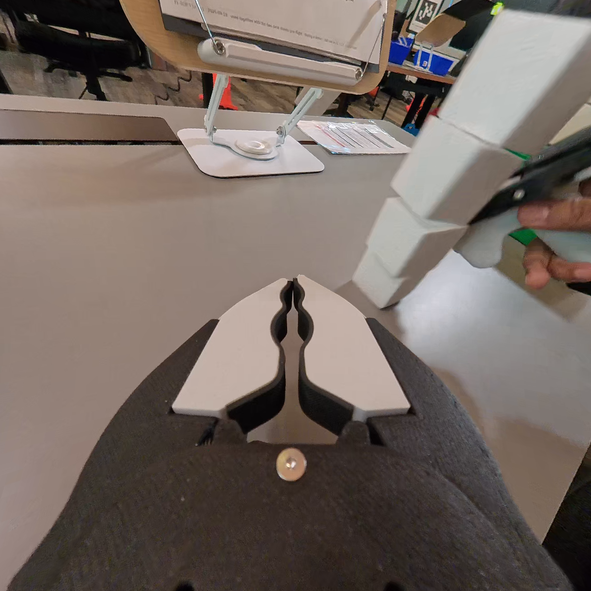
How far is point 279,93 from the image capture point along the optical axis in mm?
3470

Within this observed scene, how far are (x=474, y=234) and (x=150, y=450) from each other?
0.843 ft

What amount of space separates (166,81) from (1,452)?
3899 mm

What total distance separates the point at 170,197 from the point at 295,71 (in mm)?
213

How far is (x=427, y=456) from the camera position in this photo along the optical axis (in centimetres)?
5.5

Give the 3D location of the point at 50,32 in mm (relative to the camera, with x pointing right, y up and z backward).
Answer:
(-1214, 1302, -1229)

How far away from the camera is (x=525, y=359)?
0.848ft

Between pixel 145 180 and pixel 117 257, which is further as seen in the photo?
pixel 145 180

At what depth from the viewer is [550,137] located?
137 mm

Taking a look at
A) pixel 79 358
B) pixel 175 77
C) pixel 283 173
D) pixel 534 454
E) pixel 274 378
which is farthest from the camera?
pixel 175 77

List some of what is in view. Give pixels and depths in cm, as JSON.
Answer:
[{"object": "printed sheet", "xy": [351, 137], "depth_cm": 61.2}, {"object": "grey table", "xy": [128, 239], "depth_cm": 24.9}]

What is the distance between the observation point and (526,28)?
11.4cm

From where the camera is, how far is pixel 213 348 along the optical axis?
8.2 cm

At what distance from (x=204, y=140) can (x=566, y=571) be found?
25.49 inches

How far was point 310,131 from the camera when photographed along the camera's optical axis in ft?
1.890

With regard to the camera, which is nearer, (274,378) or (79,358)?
(274,378)

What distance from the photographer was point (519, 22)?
0.115m

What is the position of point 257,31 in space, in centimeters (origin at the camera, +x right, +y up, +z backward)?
(-4.1, 28.1, -26.4)
